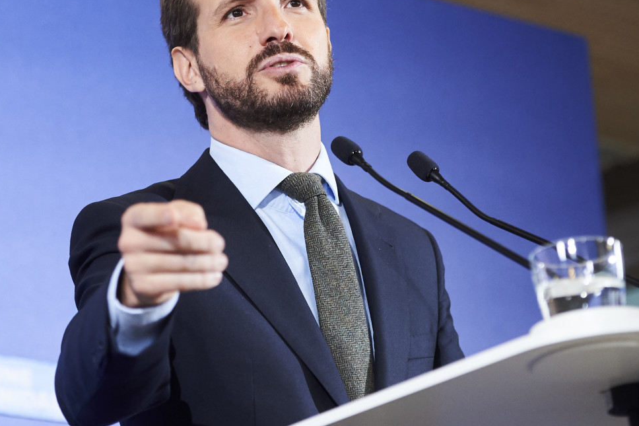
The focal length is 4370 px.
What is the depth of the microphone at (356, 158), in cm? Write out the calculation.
Opposite edges: (334, 137), (527, 268)
Actual span across the view ≈ 19.2 cm
Apparent span = sqrt((527 - 334)^2 + (268 - 137)^2) = 233 px
Depth = focal length * actual span / apparent span = 4370 * 19.2 / 233 = 360.1 cm
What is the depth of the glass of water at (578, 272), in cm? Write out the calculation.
Opposite edges: (532, 282), (623, 265)
Actual span across the view ≈ 6.9 cm
Apparent span = sqrt((623 - 532)^2 + (282 - 265)^2) = 93 px
Depth = focal length * actual span / apparent span = 4370 * 6.9 / 93 = 324.2 cm
